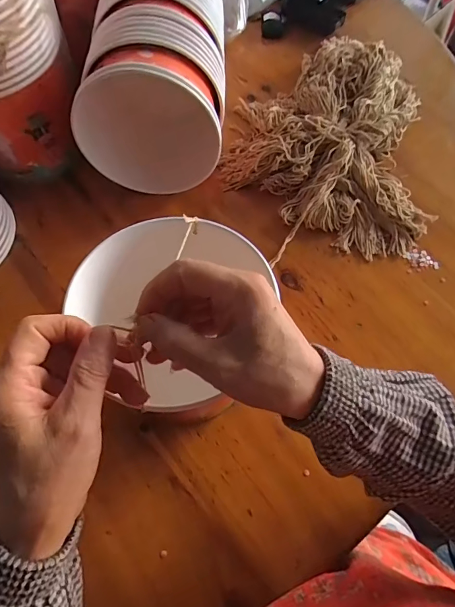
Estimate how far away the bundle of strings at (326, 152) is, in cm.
54.3
